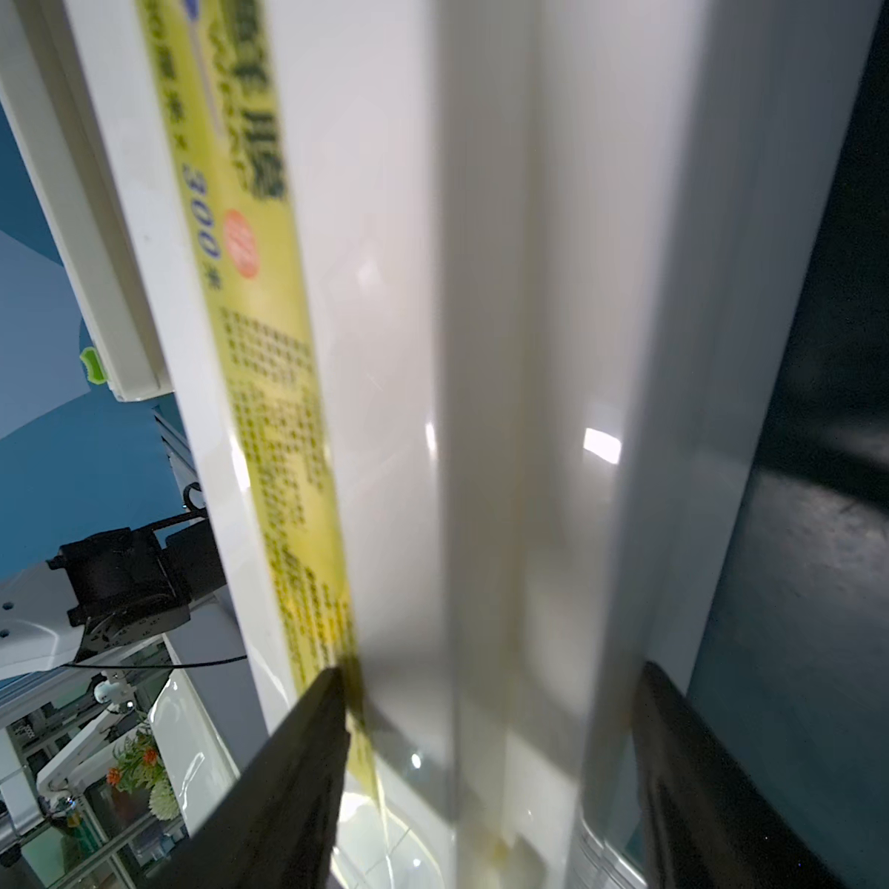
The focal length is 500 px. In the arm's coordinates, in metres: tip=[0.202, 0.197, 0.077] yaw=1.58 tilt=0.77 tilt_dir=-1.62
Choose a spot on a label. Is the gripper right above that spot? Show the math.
Label: at (208, 47)
Spot straight below the gripper: (479, 709)
Offset right in the image ≈ -0.023 m
Offset up in the image ≈ 0.097 m
Image right, in the arm's axes = (cos(yaw), sin(yaw)) = (cos(1.58), sin(1.58)) = (-0.009, 1.000)
Image up, in the arm's axes = (-sin(yaw), cos(yaw)) = (-1.000, -0.009)
Move = offset right · image right + offset up · image up = -0.023 · (-0.009, 1.000) + 0.097 · (-1.000, -0.009) = (-0.097, -0.024) m
New position = tip + move = (0.202, 0.197) + (-0.097, -0.024) = (0.105, 0.173) m
Length of the move = √((-0.097)² + (-0.024)²) = 0.100 m
Lined up (within 0.02 m)? 0.100 ≥ 0.02, so no
